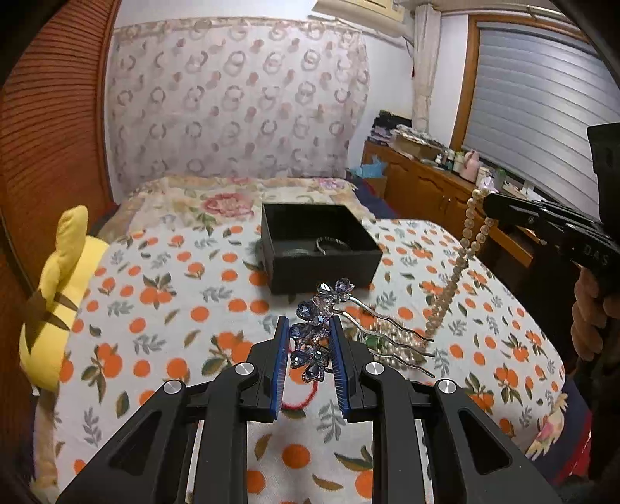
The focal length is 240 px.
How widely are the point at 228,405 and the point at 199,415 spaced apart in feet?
0.05

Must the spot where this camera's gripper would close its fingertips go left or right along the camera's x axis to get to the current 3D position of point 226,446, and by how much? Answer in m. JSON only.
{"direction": "left", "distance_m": 0.021}

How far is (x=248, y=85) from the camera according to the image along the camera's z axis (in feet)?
4.93

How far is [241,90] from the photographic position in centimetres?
151.1

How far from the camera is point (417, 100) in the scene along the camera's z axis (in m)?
1.66

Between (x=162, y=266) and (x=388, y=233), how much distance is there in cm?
38.4

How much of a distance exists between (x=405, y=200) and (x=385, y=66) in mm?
1419

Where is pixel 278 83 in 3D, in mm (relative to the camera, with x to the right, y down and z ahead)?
(-262, -1504, 1566)

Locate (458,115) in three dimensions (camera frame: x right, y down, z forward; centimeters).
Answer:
(127.7, -126.8, 144.7)

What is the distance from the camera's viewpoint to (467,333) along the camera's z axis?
254 mm

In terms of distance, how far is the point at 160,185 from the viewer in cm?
106.0

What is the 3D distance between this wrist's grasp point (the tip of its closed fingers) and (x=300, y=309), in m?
0.01

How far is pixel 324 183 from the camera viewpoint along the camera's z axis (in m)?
1.43

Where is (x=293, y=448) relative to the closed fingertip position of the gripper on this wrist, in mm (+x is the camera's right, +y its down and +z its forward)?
(-12, 105, 10)

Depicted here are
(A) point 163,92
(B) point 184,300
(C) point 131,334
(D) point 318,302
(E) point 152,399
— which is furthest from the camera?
(A) point 163,92

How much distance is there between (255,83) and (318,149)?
33.34 inches

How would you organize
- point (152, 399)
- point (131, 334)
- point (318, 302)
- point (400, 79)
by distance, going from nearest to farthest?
point (152, 399), point (318, 302), point (131, 334), point (400, 79)

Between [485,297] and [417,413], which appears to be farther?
[485,297]

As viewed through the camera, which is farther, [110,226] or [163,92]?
[163,92]

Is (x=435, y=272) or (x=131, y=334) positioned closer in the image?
(x=131, y=334)

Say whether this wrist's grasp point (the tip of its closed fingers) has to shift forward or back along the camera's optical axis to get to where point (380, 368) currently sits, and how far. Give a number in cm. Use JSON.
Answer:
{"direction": "back", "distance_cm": 5.2}

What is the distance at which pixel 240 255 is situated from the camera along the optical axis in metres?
0.32

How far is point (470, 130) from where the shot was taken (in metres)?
1.45

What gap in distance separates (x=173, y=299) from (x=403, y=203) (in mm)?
1871

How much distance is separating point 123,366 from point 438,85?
2.60 m

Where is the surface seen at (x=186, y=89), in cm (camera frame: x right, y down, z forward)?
(-98.3, -139.0, 133.2)

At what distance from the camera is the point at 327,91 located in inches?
66.88
